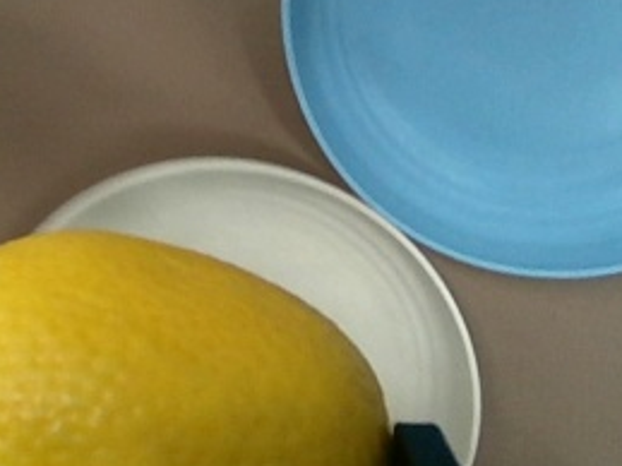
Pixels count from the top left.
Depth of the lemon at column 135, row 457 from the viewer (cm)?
12.5 centimeters
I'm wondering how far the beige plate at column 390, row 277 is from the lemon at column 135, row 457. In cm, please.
25.5 centimeters
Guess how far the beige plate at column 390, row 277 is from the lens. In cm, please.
37.4 centimeters
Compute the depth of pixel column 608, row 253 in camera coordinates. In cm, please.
35.8 centimeters
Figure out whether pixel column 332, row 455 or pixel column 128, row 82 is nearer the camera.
pixel column 332, row 455
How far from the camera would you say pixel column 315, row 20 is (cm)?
33.7 centimeters
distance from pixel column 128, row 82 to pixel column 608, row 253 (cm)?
19.1 centimeters
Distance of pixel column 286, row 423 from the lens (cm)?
13.5 centimeters
